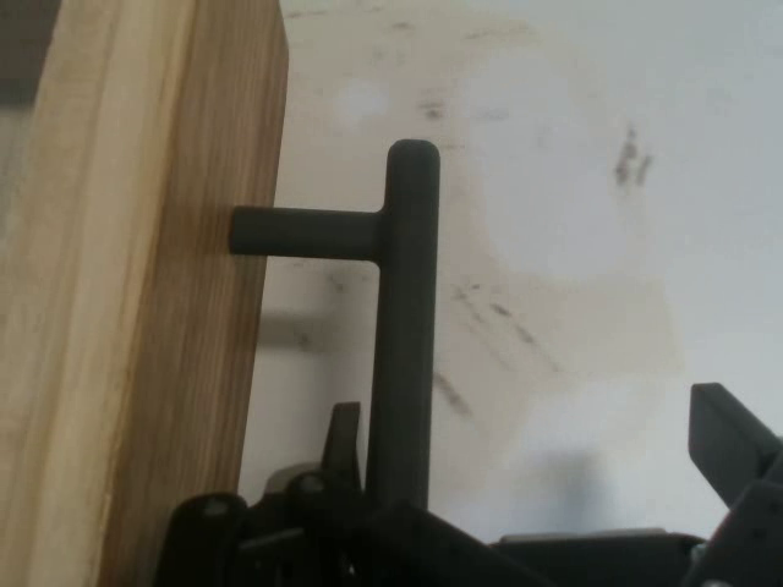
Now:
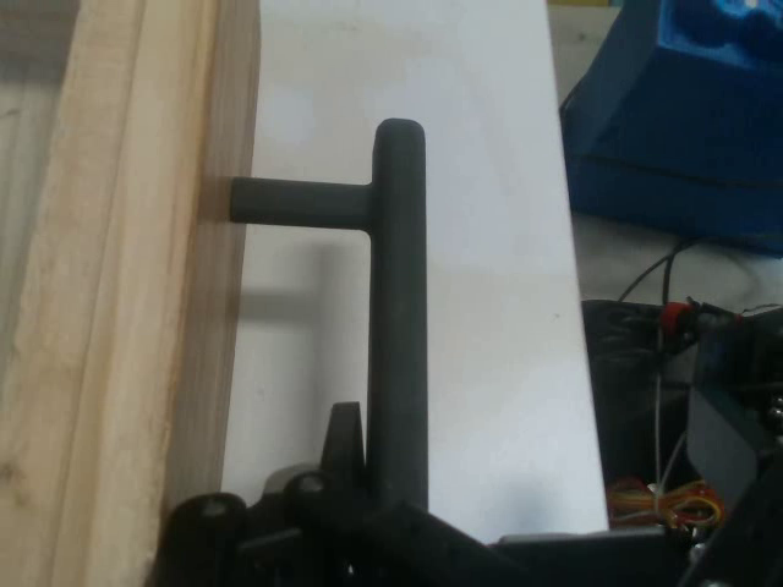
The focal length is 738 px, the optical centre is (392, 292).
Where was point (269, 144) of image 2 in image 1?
[728, 178]
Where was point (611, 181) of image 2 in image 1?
out of view
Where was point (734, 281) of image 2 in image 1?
out of view
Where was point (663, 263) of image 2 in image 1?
out of view
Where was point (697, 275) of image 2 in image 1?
out of view
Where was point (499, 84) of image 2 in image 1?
out of view
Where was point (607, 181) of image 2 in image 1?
out of view
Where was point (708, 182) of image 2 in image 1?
out of view
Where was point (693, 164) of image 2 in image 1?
out of view
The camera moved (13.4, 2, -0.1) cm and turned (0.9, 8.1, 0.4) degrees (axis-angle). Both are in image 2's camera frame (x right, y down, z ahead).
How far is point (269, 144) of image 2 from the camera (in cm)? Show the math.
Same point in image 1: (728, 178)
Lens distortion: small
Without the rotation = (728, 178) rotated by (-0.9, -8.1, -0.4) degrees = (608, 194)
Disparity in x = 608 - 269 = 339 px
Pixels from centre = 608 - 392 = 216 px
Depth = (focal length * move right - pixels from centre * move ahead) / disparity = (738 * 13.4 - 216 * (-0.1)) / 339 = (9889.2 - (-21.6)) / 339 = 9910.8 / 339 = 29.2 cm
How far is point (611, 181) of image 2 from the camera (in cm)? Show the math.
Same point in image 1: out of view, so can't triangulate
Depth by eye ≈ 92.1 cm
